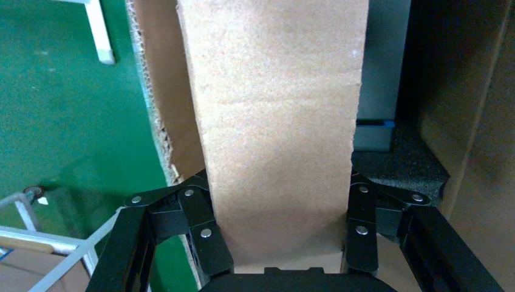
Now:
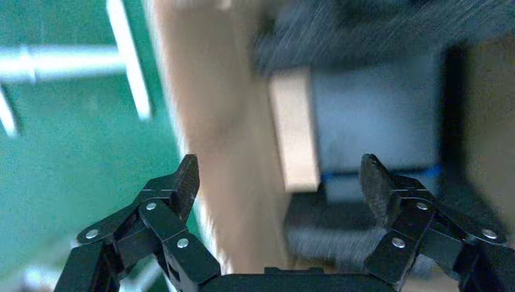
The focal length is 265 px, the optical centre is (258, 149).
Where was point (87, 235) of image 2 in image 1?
on the gripper
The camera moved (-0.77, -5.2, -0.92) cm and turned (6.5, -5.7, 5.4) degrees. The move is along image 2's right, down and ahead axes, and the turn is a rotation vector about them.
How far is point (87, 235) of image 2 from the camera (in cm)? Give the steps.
In image 1: it moves with the camera, so can't triangulate
Estimated depth: about 9.6 cm
